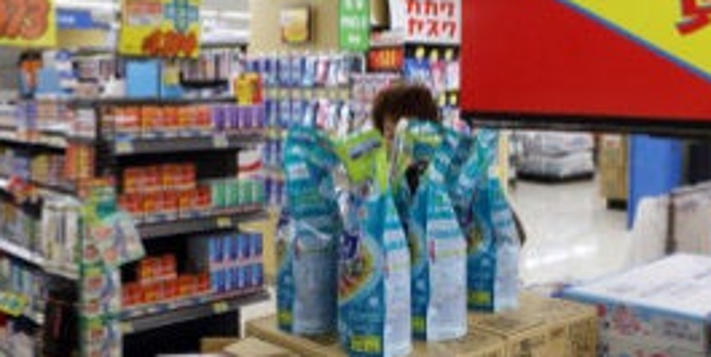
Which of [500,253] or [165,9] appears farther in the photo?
[165,9]

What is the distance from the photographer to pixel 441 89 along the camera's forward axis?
26.1ft

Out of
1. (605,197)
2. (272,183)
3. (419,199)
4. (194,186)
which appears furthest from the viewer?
(605,197)

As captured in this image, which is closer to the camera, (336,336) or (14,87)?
(336,336)

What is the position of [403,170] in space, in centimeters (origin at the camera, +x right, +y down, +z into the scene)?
(10, -2, 161)

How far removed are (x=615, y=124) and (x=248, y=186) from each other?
11.1 ft

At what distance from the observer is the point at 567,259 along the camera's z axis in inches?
311

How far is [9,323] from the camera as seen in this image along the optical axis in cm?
449

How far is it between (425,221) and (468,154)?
19 cm

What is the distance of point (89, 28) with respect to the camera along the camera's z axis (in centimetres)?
1880

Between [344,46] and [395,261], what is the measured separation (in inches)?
297

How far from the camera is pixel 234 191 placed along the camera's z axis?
4330 millimetres

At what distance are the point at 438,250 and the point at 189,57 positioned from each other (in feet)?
24.5

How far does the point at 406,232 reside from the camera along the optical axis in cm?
155

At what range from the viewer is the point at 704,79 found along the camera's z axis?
1.04 meters

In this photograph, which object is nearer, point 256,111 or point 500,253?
point 500,253

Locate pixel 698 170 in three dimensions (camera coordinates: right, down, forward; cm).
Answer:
(354, -8, 802)

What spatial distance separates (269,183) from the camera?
742 centimetres

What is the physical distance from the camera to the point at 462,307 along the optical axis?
1.56 m

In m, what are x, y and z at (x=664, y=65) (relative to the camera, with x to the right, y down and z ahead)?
(0.43, -0.16, 1.07)

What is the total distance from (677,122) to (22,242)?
3.88 meters

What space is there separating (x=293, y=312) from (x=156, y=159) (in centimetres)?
292

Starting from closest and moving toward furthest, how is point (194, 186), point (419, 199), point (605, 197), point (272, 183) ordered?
point (419, 199)
point (194, 186)
point (272, 183)
point (605, 197)
